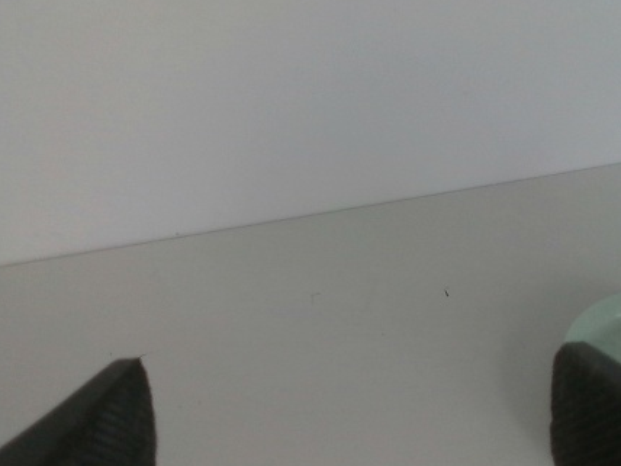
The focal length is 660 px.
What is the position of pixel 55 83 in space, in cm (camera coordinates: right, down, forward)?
(-21.0, -12.4, 55.8)

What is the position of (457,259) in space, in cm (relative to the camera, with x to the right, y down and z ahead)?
(13.8, 2.5, 61.0)

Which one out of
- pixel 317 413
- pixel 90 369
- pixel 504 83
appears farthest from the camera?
pixel 504 83

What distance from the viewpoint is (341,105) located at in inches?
23.82

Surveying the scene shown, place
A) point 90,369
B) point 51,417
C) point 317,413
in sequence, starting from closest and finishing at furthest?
point 51,417 → point 317,413 → point 90,369

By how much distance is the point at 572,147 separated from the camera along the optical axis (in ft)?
2.166

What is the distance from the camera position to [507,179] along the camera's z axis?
678mm

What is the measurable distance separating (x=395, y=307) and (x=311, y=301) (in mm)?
74

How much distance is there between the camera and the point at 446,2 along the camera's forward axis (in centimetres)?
56.1

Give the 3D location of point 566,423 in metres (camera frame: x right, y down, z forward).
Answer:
(0.043, 0.032, 0.109)

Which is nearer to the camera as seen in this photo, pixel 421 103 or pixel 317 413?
pixel 317 413

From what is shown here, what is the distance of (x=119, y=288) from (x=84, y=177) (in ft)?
0.345

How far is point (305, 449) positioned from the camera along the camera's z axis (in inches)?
17.77

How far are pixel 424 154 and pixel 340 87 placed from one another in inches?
4.47

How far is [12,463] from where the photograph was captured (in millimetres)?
83

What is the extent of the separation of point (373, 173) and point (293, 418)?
0.896ft

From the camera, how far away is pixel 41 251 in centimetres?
64.7

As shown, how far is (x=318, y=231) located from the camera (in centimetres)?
66.2

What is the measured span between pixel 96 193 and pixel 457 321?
1.141ft

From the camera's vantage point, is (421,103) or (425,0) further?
(421,103)

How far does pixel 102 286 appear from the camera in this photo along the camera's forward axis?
2.014ft

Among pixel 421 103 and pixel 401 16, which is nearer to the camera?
pixel 401 16

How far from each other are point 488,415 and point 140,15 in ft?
1.343
